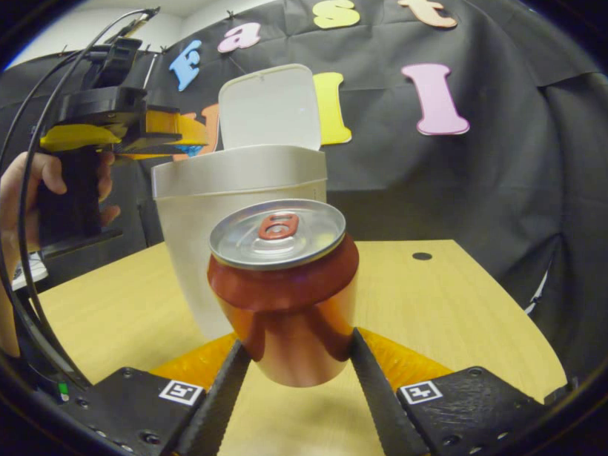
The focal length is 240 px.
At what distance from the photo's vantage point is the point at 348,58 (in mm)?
602

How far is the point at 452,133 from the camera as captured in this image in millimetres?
540

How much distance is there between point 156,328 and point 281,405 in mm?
273

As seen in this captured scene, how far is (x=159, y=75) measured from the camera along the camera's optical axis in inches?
34.94

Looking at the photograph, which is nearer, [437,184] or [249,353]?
[249,353]

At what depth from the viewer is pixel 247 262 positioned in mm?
76

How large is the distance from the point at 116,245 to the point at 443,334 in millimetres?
1383

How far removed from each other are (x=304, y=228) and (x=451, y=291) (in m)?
0.432

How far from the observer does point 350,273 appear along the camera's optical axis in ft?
0.278

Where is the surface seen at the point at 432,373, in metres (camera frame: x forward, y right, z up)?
(0.073, 0.056, -0.072)

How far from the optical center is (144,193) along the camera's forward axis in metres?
0.999

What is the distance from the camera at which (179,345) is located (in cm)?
28.8

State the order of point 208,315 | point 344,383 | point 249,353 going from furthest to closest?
point 208,315 → point 344,383 → point 249,353

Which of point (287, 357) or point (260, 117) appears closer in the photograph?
point (287, 357)

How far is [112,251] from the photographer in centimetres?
93.9

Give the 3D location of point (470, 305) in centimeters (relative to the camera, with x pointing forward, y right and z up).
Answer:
(31.9, 29.4, -15.5)

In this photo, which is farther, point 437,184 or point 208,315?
point 437,184

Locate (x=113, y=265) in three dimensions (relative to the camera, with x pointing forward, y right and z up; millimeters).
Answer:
(637, -690, -154)

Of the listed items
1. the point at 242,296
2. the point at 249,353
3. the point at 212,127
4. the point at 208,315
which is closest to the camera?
the point at 242,296

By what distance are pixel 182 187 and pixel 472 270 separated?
0.589 meters

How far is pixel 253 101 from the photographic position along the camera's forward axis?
1.203 feet

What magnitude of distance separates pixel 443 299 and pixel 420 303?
49 mm

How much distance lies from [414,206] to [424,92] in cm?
41.5
